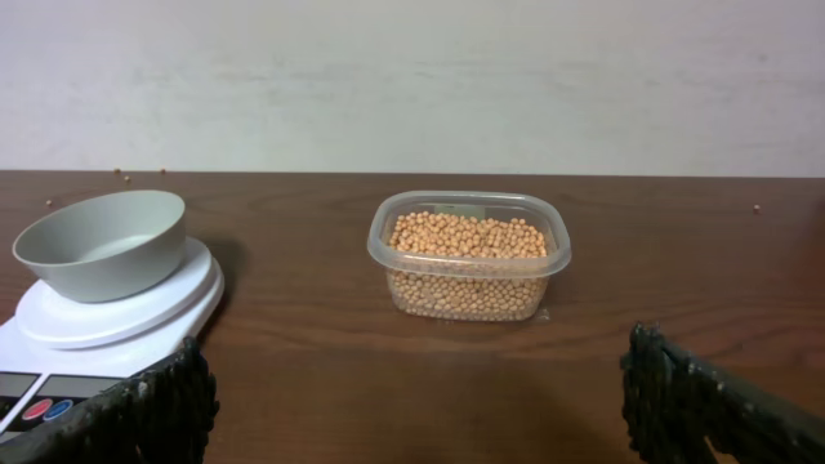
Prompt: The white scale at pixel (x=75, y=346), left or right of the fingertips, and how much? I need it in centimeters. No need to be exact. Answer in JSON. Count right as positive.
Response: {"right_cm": -24}

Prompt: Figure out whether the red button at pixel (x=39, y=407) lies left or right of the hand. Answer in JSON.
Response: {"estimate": "left"}

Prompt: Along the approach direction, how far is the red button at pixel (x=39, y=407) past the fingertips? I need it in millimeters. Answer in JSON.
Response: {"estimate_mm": 122}

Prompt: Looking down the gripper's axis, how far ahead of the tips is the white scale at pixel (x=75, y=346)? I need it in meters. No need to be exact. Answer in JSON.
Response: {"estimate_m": 0.16}

